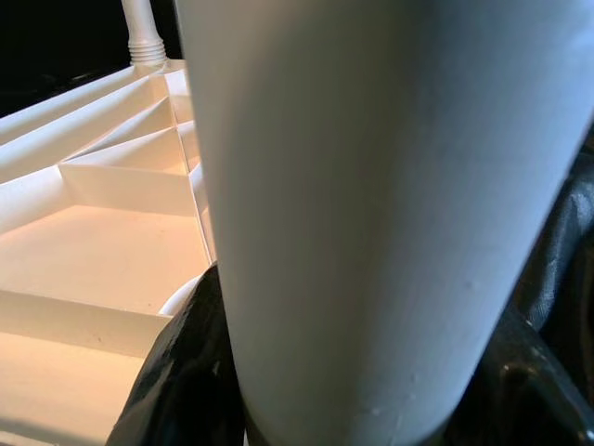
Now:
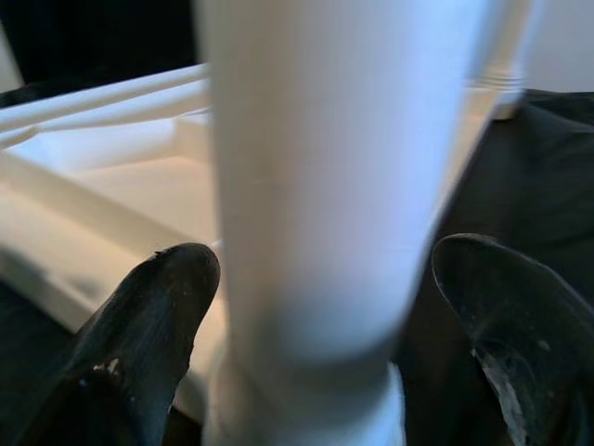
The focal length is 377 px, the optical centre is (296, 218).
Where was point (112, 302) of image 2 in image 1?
on the gripper
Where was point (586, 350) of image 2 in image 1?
on the gripper
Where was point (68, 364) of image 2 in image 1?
on the gripper
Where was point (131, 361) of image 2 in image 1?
on the gripper
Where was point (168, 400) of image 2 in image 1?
on the gripper
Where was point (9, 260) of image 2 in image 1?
out of view
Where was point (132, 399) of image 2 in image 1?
on the gripper
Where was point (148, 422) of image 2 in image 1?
on the gripper
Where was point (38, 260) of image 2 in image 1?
out of view
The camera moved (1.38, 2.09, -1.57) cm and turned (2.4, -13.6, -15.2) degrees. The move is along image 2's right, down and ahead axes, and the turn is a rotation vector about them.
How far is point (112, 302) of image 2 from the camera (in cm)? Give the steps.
Same point in image 1: it moves with the camera, so can't triangulate
Depth: about 6.7 cm
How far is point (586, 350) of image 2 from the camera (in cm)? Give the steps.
Same point in image 1: it moves with the camera, so can't triangulate
Depth: about 5.8 cm
